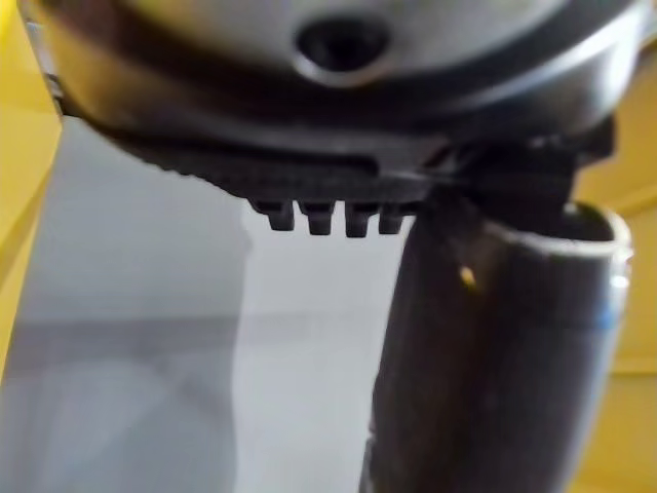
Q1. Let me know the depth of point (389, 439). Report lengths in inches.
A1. 2.9

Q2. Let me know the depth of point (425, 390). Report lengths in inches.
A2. 2.4

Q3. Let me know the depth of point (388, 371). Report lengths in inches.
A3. 2.8

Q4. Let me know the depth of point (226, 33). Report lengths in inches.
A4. 1.6

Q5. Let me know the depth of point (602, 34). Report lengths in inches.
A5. 1.5

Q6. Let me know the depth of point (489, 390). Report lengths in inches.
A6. 2.1

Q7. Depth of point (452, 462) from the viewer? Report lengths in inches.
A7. 2.4

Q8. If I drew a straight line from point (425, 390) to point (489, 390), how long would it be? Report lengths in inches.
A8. 0.5

